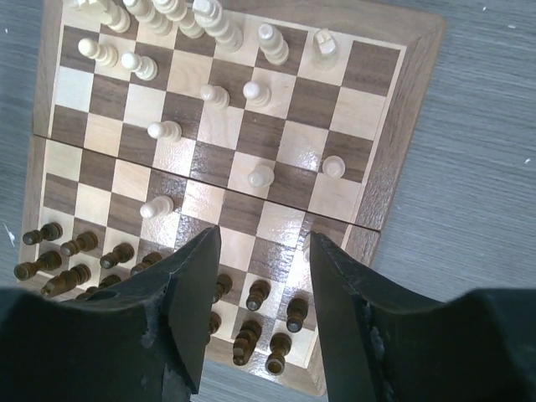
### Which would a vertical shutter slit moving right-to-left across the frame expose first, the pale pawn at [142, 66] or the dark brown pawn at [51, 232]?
The pale pawn

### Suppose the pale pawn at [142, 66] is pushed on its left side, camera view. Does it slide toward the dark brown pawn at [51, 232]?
No

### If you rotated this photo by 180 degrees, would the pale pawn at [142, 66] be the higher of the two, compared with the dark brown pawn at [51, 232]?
No

